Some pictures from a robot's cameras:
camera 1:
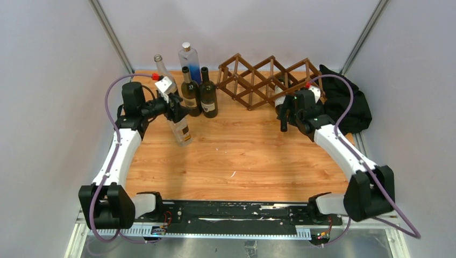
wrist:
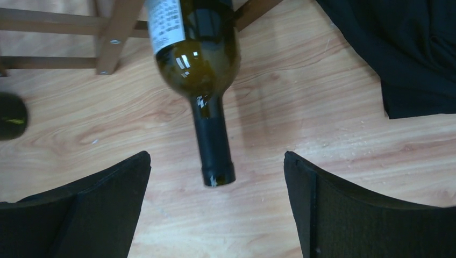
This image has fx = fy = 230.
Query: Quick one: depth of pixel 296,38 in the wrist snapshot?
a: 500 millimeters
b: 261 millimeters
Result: b
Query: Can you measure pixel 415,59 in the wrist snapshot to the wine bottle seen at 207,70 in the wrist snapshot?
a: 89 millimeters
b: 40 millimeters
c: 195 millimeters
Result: c
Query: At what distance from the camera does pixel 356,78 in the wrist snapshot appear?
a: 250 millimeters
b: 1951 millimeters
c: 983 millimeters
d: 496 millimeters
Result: a
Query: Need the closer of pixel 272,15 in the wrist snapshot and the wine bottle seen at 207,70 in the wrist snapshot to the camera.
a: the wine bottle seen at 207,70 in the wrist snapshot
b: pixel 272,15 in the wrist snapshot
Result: a
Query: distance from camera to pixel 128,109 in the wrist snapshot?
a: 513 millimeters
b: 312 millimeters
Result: b
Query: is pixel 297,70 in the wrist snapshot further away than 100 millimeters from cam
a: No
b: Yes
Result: b
